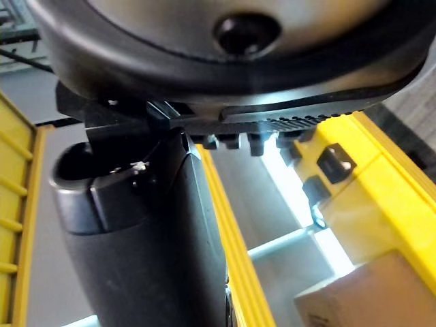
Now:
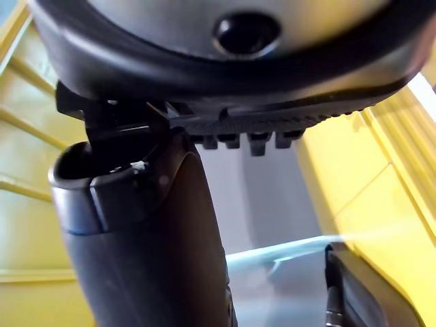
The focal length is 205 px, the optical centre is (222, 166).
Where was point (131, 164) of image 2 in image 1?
on the gripper
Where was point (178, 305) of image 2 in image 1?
on the gripper
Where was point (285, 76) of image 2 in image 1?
on the gripper
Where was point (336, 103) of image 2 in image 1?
on the gripper
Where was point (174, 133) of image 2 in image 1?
on the gripper
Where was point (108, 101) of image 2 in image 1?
on the gripper
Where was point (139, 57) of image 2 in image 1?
on the gripper
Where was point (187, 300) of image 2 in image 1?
on the gripper
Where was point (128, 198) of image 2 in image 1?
on the gripper
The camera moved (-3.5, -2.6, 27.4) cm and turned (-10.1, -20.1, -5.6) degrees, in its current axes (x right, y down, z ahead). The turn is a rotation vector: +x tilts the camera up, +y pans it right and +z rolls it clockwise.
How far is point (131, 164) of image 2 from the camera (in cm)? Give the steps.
Match in image 1: it moves with the camera, so can't triangulate
Depth ≈ 5.7 cm
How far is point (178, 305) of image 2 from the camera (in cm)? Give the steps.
Match in image 1: it moves with the camera, so can't triangulate
Depth ≈ 6.2 cm
